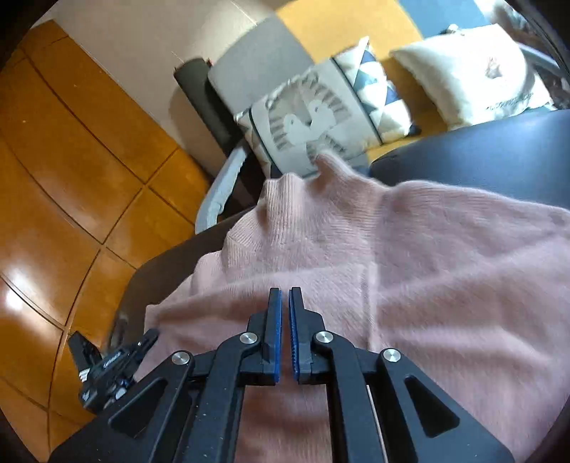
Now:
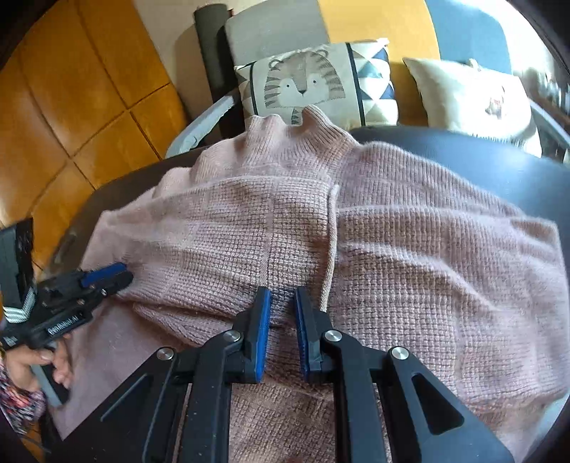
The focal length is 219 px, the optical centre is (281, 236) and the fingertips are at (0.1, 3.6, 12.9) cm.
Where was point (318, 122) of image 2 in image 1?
[336, 174]
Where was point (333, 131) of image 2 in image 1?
[355, 184]
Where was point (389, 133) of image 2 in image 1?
[412, 153]
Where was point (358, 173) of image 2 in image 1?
[396, 231]
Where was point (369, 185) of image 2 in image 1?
[412, 246]
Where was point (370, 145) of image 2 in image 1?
[399, 187]
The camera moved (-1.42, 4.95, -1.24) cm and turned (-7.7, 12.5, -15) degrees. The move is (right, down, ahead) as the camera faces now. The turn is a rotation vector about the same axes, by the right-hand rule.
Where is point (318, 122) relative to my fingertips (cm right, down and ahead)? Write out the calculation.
Match in image 1: (336, 174)
Lens distortion: too large to triangulate
Estimated depth ≈ 22.2 cm
Right of the camera ≈ 4.2 cm
Down from the camera ≈ -13.0 cm
Offset = (right, down, depth) − fingertips = (4.2, -13.0, 22.2) − (0.1, 3.6, 12.9) = (4.1, -16.6, 9.3) cm
Between the fingers? no
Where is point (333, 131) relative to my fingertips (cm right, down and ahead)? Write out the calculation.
Match in image 1: (355, 184)
Lens distortion: too large to triangulate
Estimated depth ≈ 20.5 cm
Right of the camera ≈ 5.5 cm
Down from the camera ≈ -10.9 cm
Offset = (right, down, depth) − fingertips = (5.5, -10.9, 20.5) − (0.1, 3.6, 12.9) = (5.4, -14.5, 7.6) cm
Between the fingers? no
